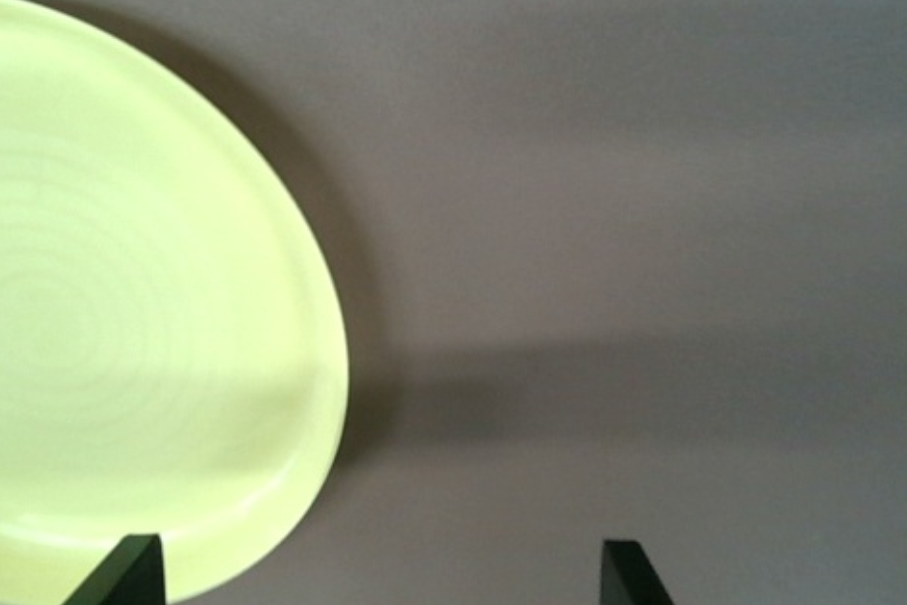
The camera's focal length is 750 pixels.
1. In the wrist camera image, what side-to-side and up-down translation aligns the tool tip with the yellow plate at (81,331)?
left: 9.0 cm, up: 4.2 cm
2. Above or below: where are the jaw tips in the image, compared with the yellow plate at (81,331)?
below
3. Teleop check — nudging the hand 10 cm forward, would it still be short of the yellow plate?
no
